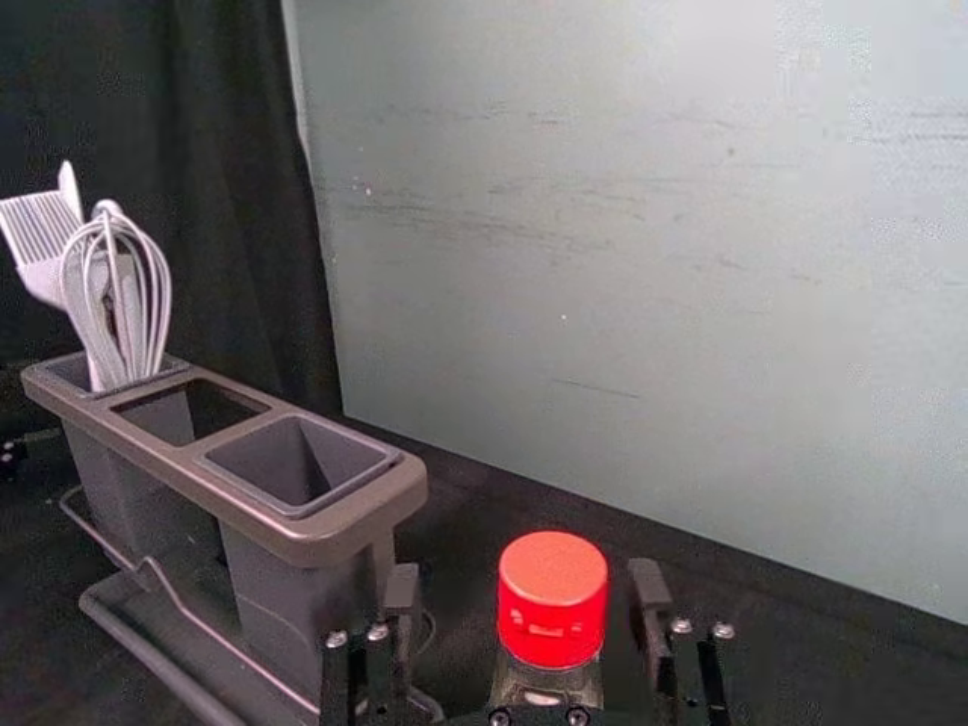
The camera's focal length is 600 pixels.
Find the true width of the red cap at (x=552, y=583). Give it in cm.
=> 2.8 centimeters
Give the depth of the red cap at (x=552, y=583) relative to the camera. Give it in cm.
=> 15.1 centimeters
